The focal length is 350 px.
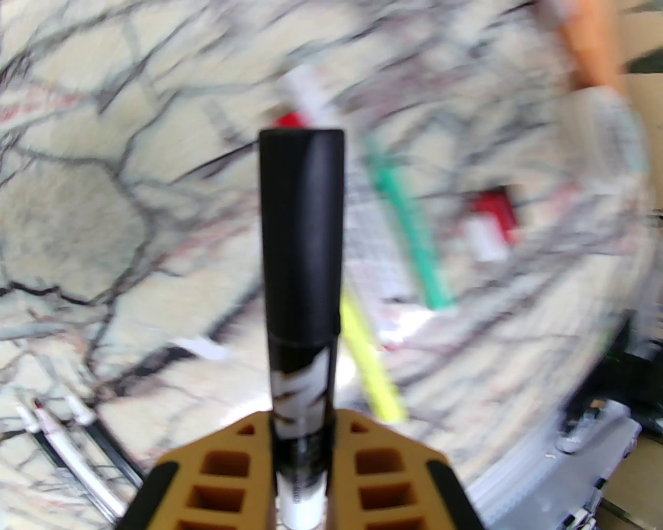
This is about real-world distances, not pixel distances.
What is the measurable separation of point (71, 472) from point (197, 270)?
175 mm

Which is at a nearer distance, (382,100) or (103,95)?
(103,95)

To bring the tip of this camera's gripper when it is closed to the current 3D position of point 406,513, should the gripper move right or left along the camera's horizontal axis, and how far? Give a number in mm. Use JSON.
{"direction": "right", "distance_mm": 24}

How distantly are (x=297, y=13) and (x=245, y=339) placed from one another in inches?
7.92

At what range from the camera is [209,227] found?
178mm

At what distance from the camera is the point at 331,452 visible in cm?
6.9

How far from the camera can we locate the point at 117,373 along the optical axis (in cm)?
17.1

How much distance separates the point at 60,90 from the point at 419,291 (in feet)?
0.84

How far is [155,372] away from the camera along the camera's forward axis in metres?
0.18

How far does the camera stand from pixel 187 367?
18.0 centimetres

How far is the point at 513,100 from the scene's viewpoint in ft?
0.71

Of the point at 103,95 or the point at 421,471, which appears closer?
the point at 421,471

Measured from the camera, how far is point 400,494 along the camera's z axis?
0.06 m

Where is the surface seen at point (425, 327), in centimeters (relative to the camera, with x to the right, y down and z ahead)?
(8.0, 4.7, 21.0)

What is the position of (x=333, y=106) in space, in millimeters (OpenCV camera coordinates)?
(18, -85, 186)

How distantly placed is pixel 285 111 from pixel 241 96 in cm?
2.6

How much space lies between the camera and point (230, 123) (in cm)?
17.5

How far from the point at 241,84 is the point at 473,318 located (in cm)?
21.4

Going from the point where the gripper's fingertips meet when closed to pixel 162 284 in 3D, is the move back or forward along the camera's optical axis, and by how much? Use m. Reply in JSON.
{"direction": "forward", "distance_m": 0.083}

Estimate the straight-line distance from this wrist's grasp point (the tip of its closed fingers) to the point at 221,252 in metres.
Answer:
0.11

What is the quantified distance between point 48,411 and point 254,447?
0.19m

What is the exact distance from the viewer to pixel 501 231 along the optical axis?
20.3cm

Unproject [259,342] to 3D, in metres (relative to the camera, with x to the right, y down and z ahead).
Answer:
(-0.024, 0.049, 0.188)

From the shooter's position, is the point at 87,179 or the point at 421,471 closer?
the point at 421,471

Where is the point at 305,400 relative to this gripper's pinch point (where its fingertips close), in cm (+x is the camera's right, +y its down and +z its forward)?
(0.6, -1.6, -2.7)
